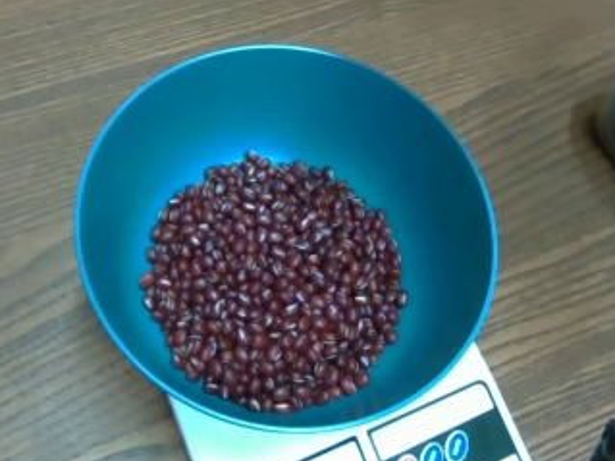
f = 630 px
What is the direct line distance between pixel (614, 78) and pixel (594, 332) in cm?
Answer:
Approximately 20.0 centimeters.
What is the direct line distance between pixel (230, 134) and pixel (396, 155) in cm?
Answer:
Approximately 8.1 centimeters.
What is the direct line distance between pixel (473, 301) and pixel (556, 41) in cm?
Answer:
Approximately 29.2 centimeters.
At what distance from the camera does pixel (446, 357) appear in cm?
Answer:
Its depth is about 23.7 centimeters.
Which is more close to camera, pixel (614, 78) or pixel (396, 155)?
Answer:
Pixel (396, 155), by the look of it.
Which is at less depth: pixel (556, 41) or pixel (473, 301)?
Answer:
Pixel (473, 301) is closest.
Ranking pixel (594, 332) and pixel (230, 134) by distance from the camera, which comes out farther?
Answer:
That would be pixel (594, 332).
